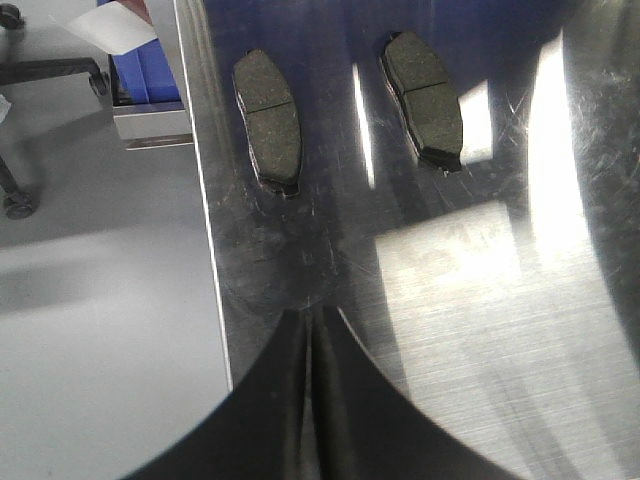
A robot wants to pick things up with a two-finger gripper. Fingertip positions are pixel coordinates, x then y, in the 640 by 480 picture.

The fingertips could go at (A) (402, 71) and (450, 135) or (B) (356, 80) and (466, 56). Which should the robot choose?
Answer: B

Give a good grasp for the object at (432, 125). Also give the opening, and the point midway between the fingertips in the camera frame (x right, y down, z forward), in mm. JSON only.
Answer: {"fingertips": [[382, 103], [464, 88]], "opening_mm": 57, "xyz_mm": [78, -84, 336]}

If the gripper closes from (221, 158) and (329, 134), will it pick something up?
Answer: Yes

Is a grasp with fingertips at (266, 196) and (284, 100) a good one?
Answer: No

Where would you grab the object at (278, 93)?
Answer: [[228, 129], [312, 113]]

